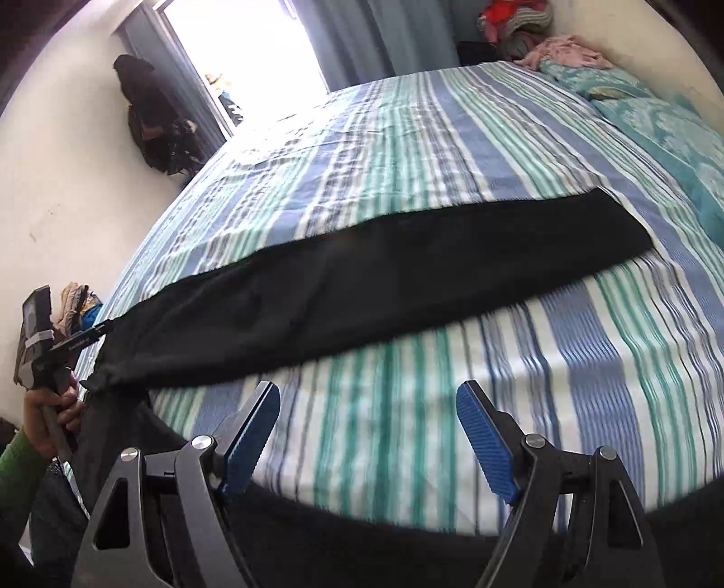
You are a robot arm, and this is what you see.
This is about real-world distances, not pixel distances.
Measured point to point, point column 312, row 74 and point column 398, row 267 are 2892 millimeters apart.
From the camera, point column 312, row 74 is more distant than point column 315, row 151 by 1386 millimeters.
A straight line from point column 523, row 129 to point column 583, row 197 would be 263 millimeters long.
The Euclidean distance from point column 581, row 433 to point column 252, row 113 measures 3548 millimeters.
